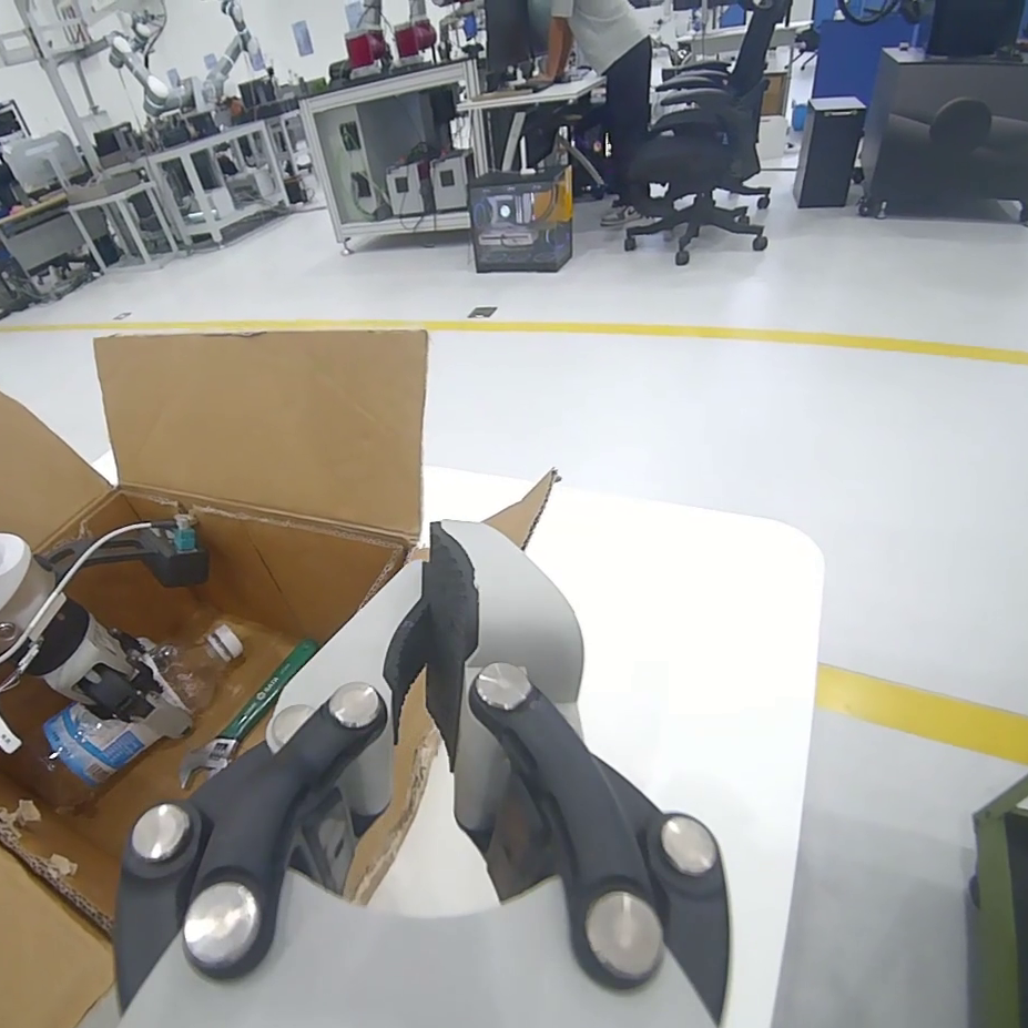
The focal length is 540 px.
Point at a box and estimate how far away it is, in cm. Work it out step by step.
Position in the image: (522, 217)
Edges: (471, 223), (571, 218)
Size in the image = sqrt((571 - 471)^2 + (223 - 218)^2) = 100 px
True size ≈ 49.3 cm
Depth = focal length * true size / size in the image = 540 * 49.3 / 100 = 266.2 cm
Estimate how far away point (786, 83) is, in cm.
307.6
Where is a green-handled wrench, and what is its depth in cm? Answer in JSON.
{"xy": [246, 721], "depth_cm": 44.4}
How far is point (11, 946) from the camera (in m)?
0.202
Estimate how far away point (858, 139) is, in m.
2.335
